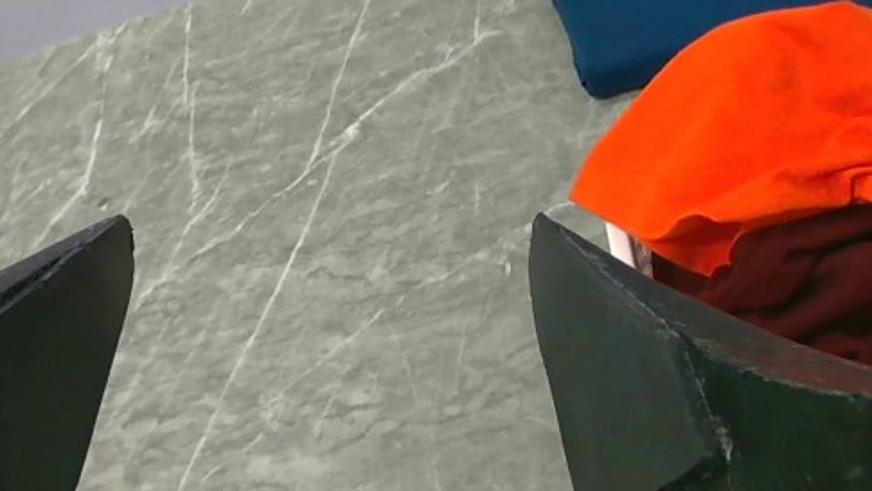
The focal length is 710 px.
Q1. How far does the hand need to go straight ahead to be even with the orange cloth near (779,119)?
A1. Still 108 mm.

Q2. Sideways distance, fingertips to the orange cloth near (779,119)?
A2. For the orange cloth near (779,119): 175 mm right.

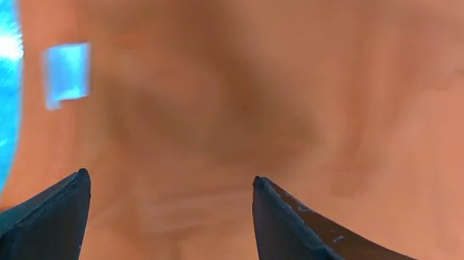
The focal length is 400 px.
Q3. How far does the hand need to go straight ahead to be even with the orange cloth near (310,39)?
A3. Still 79 mm.

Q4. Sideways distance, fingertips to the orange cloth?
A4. For the orange cloth: 66 mm right.

